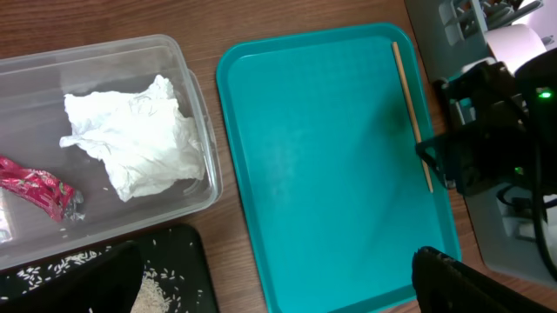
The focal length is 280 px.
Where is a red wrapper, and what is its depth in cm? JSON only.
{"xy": [33, 183], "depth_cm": 32.2}
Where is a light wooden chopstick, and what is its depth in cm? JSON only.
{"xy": [395, 44], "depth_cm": 44.2}
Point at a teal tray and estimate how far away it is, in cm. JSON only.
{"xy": [343, 209], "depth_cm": 41.5}
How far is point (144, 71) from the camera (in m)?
0.346
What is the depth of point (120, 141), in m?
0.336
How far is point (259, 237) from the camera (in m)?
0.390
